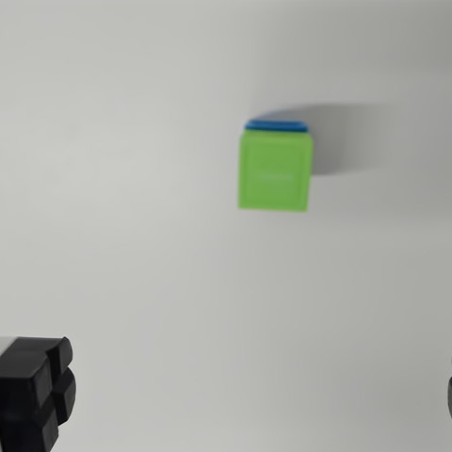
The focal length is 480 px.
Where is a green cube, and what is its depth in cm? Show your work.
Location: (276, 159)
Endpoints: (273, 209), (277, 132)
Apparent size = sqrt((277 - 273)^2 + (209 - 132)^2) = 77 px
Real size: about 5.8 cm
Depth = focal length * real size / apparent size = 480 * 5.8 / 77 = 36.2 cm
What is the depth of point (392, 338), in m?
0.51
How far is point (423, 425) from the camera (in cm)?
54.2
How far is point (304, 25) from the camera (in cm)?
42.5
